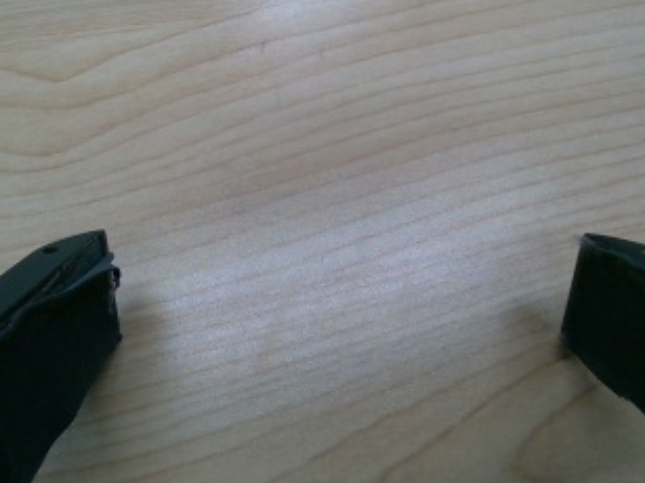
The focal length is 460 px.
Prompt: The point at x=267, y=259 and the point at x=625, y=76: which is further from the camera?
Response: point at x=625, y=76

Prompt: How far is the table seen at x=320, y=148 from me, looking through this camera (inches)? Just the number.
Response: 4.9

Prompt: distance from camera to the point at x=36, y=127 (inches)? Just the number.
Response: 4.8

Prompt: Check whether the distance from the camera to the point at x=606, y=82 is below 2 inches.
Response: No.

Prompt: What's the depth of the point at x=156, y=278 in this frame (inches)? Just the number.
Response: 4.2

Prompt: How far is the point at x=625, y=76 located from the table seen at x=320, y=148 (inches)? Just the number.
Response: 3.7

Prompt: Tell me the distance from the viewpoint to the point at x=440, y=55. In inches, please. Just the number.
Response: 5.5

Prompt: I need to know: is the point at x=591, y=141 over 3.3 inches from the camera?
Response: Yes.

